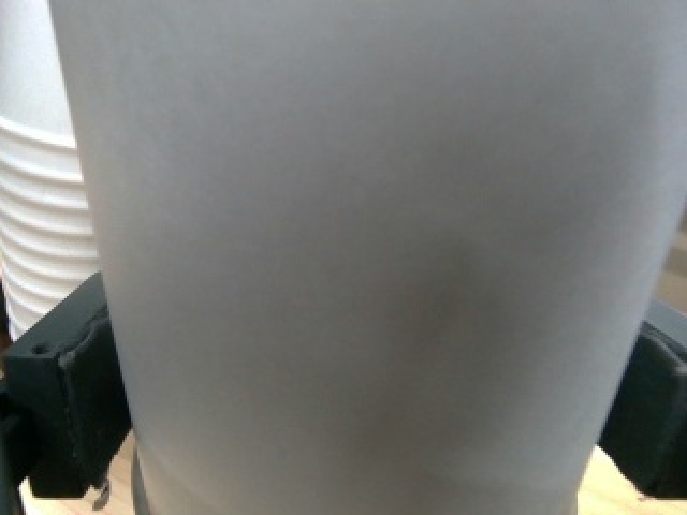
**the depth at point (430, 69) (centimetres)? Answer in a sentence.**
Point (430, 69) sits about 3.7 centimeters away.

**depth of point (108, 447)
(Unit: centimetres) Tell me briefly.**
Maybe 7.2 centimeters.

**Estimate the true distance between point (20, 402) and point (623, 458). (Unit: centimetres) Tell me briefly.**
About 9.2 centimeters, straight-line.

**distance camera point (22, 389)
(Unit: centimetres) Answer in a sentence.**
It's about 6.2 centimeters away.

